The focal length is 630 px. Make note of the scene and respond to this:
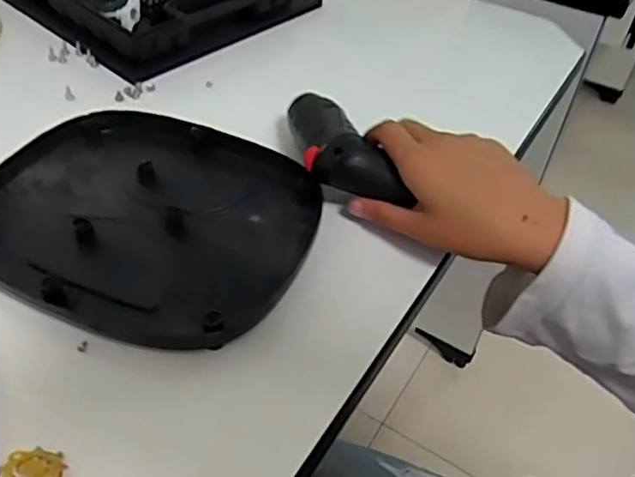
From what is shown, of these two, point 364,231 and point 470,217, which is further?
point 364,231

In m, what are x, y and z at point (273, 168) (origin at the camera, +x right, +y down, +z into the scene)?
(-0.033, -0.052, 0.467)

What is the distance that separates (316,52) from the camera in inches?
29.37

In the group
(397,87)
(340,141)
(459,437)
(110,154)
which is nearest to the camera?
(340,141)

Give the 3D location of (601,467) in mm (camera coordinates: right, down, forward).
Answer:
(469, 378, 1066)

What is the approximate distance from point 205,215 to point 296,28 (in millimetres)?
339

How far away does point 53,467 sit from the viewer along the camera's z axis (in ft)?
0.962

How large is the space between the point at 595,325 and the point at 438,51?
467 mm

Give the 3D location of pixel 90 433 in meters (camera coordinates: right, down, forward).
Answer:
(-0.121, 0.104, 0.331)

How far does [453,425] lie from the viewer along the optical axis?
1.137 metres

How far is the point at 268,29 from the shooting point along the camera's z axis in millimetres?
658

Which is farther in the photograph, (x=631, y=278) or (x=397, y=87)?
(x=397, y=87)

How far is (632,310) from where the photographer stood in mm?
366

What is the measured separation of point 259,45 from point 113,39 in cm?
16.2

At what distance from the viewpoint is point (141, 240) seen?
1.352 ft

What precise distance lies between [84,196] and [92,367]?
0.459 feet

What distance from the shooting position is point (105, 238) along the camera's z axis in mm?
408

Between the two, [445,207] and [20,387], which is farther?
[445,207]

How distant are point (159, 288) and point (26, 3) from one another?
422 mm

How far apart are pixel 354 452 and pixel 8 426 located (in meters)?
0.340

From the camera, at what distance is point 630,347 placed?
0.376m

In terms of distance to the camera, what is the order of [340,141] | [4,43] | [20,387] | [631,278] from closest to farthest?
1. [20,387]
2. [631,278]
3. [340,141]
4. [4,43]

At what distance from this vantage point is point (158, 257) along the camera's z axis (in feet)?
1.329
